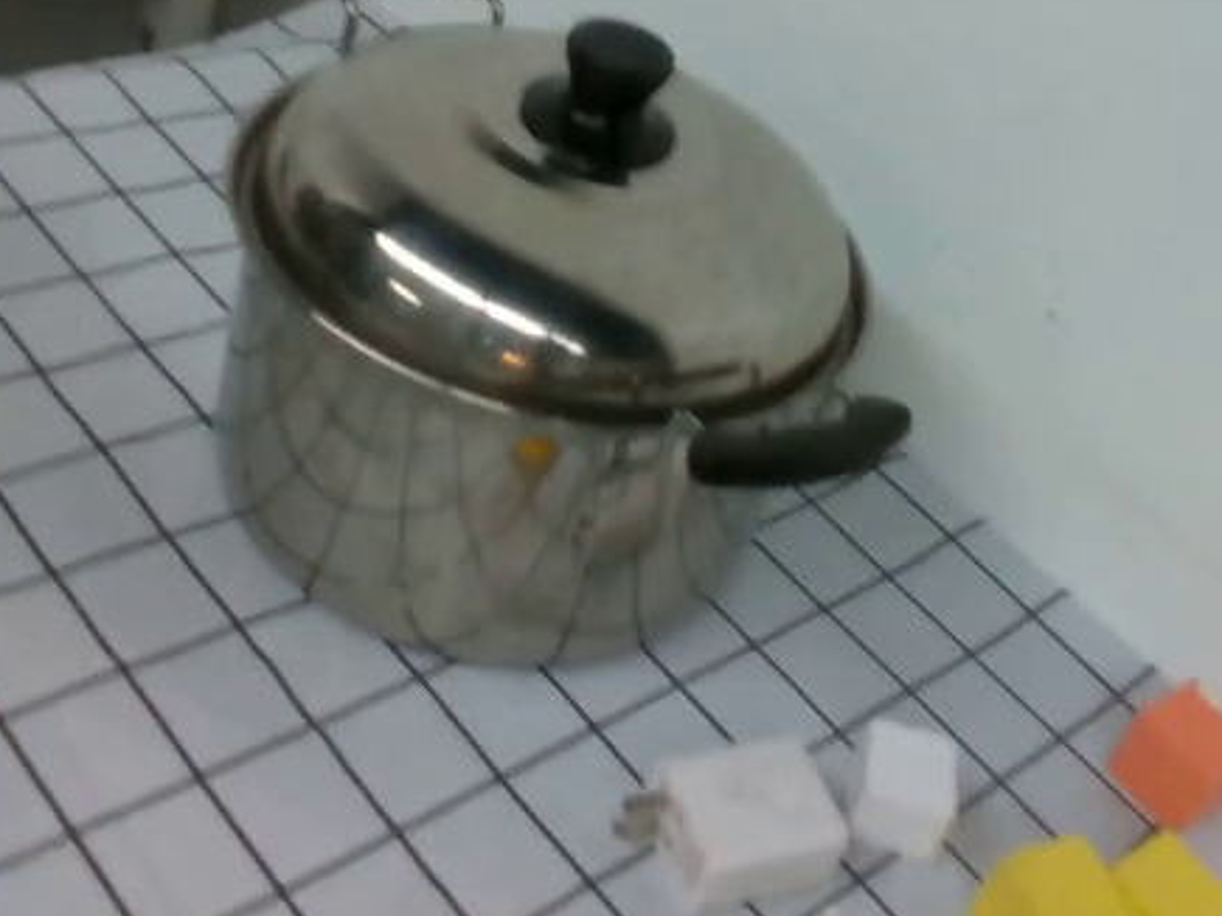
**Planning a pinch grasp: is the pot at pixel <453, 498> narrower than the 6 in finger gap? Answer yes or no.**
No.

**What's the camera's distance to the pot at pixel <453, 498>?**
54.7 cm.

